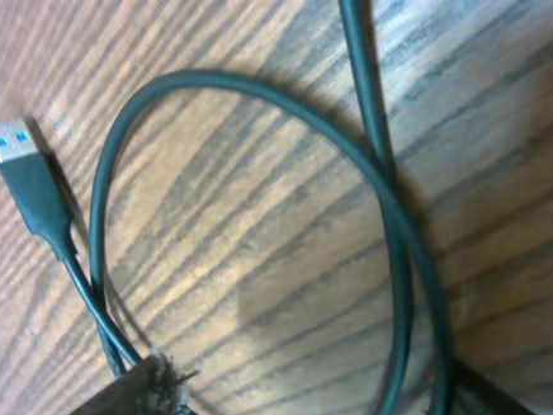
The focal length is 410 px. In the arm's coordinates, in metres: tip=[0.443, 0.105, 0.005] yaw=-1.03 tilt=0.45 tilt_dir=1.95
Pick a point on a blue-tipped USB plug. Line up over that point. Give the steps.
Blue-tipped USB plug: at (20, 145)
Going straight down, the gripper lands at: (342, 334)
Error right in the image: about -0.119 m
Error up in the image: about 0.042 m
Image right, in the arm's axes = (cos(yaw), sin(yaw)) = (cos(-1.03), sin(-1.03)) = (0.515, -0.857)
Image up, in the arm's axes = (-sin(yaw), cos(yaw)) = (0.857, 0.515)
Move = error right * image right + error up * image up = -0.119 * (0.515, -0.857) + 0.042 * (0.857, 0.515) = (-0.025, 0.124) m
Target = tip + move = (0.443, 0.105) + (-0.025, 0.124) = (0.418, 0.229) m
Distance to move = sqrt((-0.025)^2 + 0.124^2) = 0.126 m
Lined up before moving (within 0.02 m)? 0.126 >= 0.02, so no
